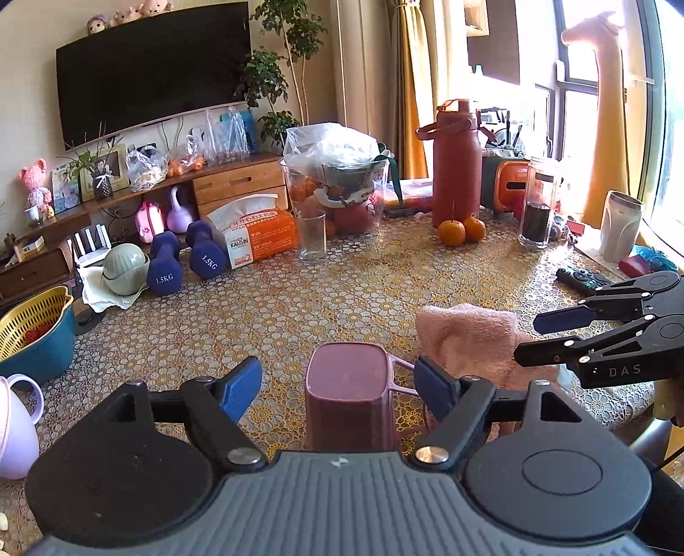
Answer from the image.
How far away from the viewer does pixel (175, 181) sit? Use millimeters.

1421 mm

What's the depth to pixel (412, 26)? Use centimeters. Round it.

122 cm

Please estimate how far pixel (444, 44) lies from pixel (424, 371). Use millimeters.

1897 mm

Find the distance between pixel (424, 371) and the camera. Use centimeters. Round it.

12 cm

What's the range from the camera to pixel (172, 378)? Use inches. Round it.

13 in

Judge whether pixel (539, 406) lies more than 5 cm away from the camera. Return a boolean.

true

